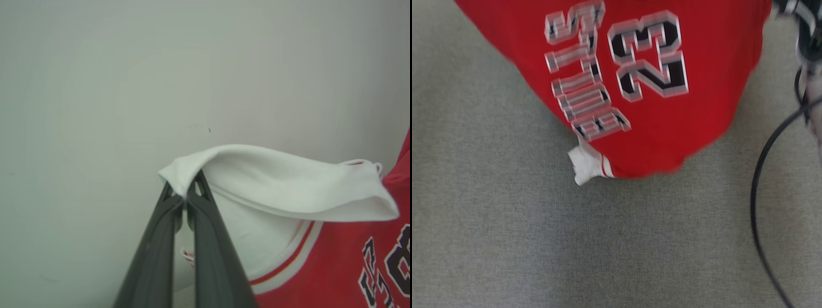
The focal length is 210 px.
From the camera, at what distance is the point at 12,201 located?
29.9 centimetres

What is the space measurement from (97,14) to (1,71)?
0.513ft

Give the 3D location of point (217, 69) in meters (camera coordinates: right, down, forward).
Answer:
(0.021, -0.150, 0.371)

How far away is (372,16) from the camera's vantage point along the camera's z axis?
474 mm

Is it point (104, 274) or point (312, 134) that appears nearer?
point (104, 274)

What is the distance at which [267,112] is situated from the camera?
43.4 cm

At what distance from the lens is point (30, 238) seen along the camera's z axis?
1.067ft

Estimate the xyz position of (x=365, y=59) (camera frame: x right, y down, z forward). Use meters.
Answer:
(0.367, -0.215, 0.499)

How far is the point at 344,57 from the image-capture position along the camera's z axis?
47.3cm

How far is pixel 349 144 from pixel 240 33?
395 mm

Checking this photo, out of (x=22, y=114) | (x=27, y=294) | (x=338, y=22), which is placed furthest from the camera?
(x=338, y=22)

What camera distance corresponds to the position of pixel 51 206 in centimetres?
32.5

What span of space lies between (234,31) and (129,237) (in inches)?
16.77

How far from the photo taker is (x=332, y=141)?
52.8 centimetres

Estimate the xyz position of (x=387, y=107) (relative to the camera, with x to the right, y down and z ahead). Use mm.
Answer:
(472, -120, 572)

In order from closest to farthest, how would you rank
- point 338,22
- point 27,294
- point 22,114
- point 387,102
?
point 22,114, point 27,294, point 338,22, point 387,102

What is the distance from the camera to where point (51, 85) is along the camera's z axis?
28.0cm

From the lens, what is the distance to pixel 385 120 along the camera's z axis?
58.1 centimetres

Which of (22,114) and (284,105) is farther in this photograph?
(284,105)

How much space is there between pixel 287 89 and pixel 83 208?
45.1cm

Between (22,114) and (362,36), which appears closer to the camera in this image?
(22,114)

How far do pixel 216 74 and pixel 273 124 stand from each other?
162mm

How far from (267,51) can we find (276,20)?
0.058 m
